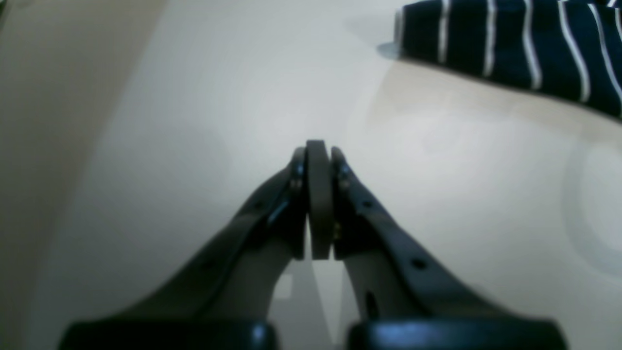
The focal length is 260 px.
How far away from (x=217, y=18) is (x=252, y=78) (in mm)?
64

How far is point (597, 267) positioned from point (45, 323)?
38.4 centimetres

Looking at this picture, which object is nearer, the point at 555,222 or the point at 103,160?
the point at 555,222

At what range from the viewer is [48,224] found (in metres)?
0.217

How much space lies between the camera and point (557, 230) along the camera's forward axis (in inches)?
5.88

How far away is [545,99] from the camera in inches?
6.29

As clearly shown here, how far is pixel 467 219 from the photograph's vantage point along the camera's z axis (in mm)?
159

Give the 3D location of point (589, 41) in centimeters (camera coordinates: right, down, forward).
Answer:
(16.6, -8.3, 15.6)

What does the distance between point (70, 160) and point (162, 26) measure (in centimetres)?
13.8

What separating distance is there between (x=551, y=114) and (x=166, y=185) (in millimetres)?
265

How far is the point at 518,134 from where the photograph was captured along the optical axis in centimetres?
16.0

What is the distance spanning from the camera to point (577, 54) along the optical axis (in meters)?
0.157

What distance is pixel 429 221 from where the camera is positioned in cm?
16.3

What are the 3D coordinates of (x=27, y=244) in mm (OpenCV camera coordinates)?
(-244, 57, 218)

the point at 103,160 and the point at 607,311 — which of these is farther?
the point at 103,160

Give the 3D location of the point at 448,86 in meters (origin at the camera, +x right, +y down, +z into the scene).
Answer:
(0.086, -0.059, 0.172)

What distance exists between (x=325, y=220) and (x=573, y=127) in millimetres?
169

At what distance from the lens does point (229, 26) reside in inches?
8.26

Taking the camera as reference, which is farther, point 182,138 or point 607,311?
point 182,138

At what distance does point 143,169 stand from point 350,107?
16.8cm

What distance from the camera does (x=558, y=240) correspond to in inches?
5.85
